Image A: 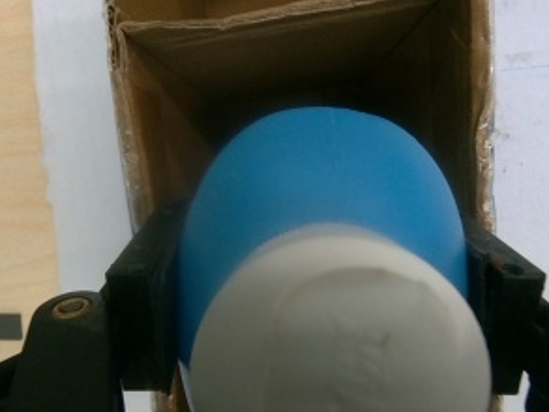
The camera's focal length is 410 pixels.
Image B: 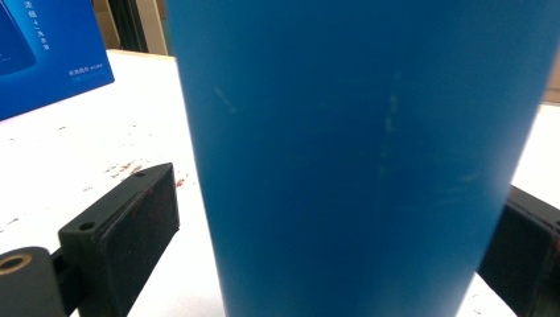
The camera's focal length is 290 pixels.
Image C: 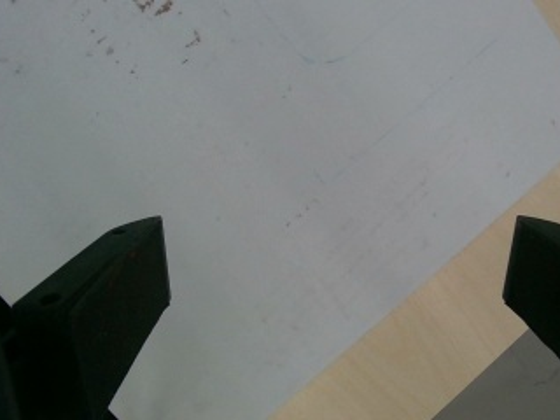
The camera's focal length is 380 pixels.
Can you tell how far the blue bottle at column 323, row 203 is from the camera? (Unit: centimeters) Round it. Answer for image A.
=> 7 centimeters
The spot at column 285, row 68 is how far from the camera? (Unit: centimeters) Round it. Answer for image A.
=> 17 centimeters
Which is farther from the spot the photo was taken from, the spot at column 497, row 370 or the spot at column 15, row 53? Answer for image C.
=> the spot at column 497, row 370
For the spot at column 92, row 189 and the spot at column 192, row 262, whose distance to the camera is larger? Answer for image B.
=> the spot at column 92, row 189
